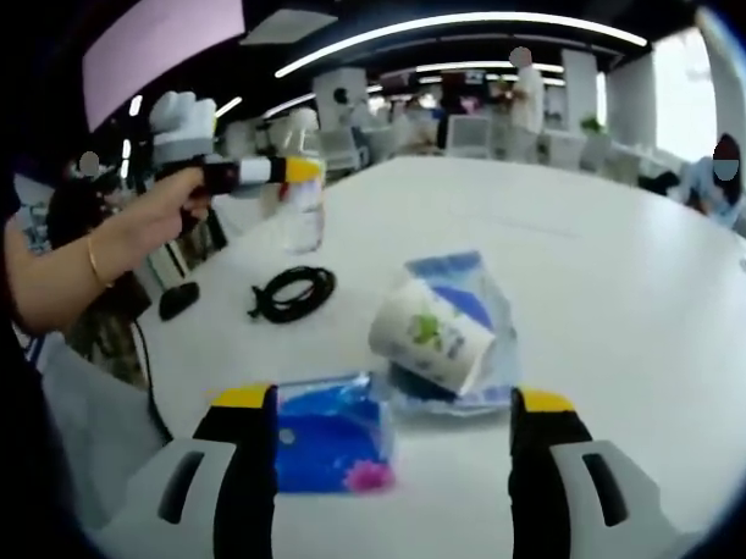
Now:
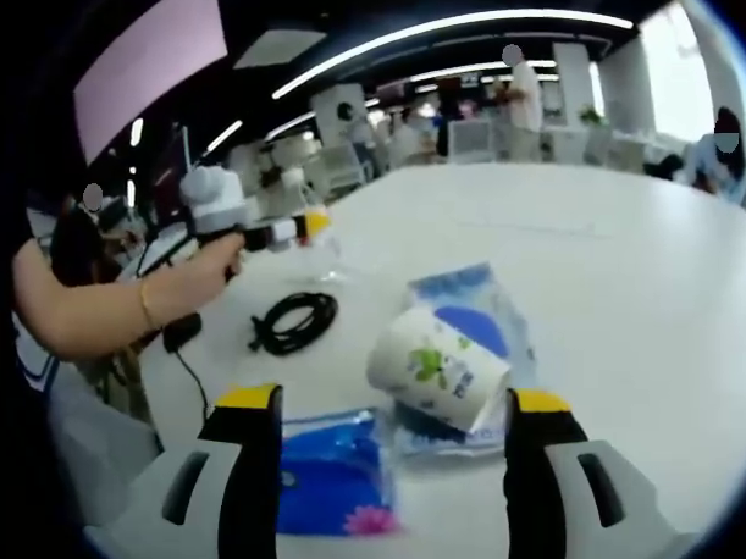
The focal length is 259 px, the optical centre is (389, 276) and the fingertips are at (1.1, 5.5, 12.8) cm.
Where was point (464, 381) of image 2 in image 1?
[456, 344]
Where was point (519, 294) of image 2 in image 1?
[505, 281]
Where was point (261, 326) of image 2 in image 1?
[262, 296]
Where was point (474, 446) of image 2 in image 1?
[464, 407]
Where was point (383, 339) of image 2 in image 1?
[385, 306]
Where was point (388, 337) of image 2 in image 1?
[389, 304]
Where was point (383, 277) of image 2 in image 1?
[380, 257]
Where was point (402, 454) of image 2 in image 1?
[398, 411]
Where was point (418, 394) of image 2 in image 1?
[414, 356]
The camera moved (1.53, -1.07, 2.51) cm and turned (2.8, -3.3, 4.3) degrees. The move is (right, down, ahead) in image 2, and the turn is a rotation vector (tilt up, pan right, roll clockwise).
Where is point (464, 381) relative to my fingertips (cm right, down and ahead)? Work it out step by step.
In image 1: (456, 344)
Lens distortion: too large to triangulate
Estimated depth ≈ 13.5 cm
Right of the camera ≈ 4.3 cm
Down from the camera ≈ 6.0 cm
From the fingertips = (right, down, depth) - fingertips = (4.3, 6.0, 13.5) - (1.1, 5.5, 12.8) = (3.2, 0.5, 0.7) cm
Between the fingers? maybe
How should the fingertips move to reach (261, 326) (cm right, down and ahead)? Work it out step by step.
In image 1: (262, 296)
Lens distortion: small
With the camera's turn undone = (262, 296) rotated by (-2.8, 3.3, -4.3) degrees = (282, 317)
Parallax in x = 282 - 261 = 21 px
Pixels from centre = 282 - 389 = -107 px
Depth = (focal length * move right - pixels from centre * move ahead) / parallax = (259 * 1.53 - (-107) * 2.51) / 21 = (396.27 - (-268.57)) / 21 = 664.84 / 21 = 31.7 cm
Right of the camera ≈ -17.4 cm
Down from the camera ≈ 6.9 cm
From the fingertips = (right, down, depth) - fingertips = (-17.4, 6.9, 31.7) - (1.1, 5.5, 12.8) = (-18.5, 1.4, 18.9) cm
Between the fingers? no
